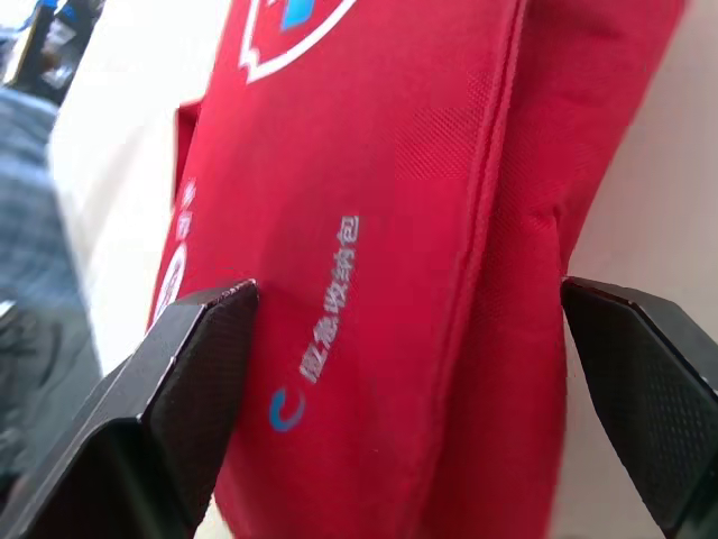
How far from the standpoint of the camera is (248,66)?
5.56 inches

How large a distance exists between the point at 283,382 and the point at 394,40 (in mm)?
74

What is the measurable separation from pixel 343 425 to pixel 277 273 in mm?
38

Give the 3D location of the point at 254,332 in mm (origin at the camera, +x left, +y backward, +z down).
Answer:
(24, -98, 14)

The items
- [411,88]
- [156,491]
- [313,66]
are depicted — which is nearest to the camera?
[156,491]

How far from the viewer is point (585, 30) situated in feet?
0.267

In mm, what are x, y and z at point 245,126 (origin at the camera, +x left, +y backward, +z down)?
(35, -132, -43)

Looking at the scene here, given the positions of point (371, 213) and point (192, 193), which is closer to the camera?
point (371, 213)

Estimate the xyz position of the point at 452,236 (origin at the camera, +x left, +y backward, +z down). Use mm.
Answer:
(-15, -70, -5)

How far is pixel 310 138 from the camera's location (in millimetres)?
106

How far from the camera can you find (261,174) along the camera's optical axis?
0.383 ft

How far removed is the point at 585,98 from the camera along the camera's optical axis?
0.083 metres

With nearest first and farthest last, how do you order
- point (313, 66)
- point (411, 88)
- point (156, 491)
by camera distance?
point (156, 491)
point (411, 88)
point (313, 66)

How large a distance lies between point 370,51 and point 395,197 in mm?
37

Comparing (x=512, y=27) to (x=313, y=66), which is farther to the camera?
(x=313, y=66)

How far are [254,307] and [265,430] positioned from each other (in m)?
0.027

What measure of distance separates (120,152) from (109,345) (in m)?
0.168

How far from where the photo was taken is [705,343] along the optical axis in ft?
0.215

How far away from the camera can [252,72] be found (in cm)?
13.8

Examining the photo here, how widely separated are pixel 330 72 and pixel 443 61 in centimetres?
3.8

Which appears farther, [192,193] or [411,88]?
[192,193]

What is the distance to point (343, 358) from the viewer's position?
83mm

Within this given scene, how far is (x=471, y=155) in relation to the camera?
71 mm
